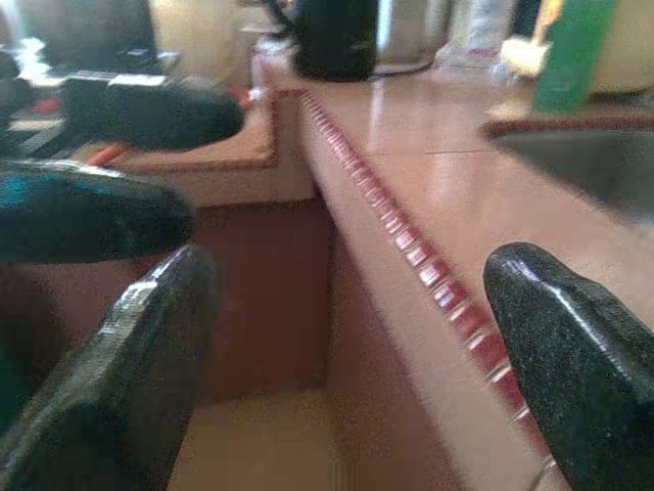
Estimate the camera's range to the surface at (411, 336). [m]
0.248 metres

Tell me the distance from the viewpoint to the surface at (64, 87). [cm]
17.0 centimetres

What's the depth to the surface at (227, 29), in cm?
93.9 centimetres

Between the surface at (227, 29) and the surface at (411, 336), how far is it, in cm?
92.7 centimetres

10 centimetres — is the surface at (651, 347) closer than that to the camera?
yes

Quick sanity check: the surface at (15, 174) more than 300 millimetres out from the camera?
no

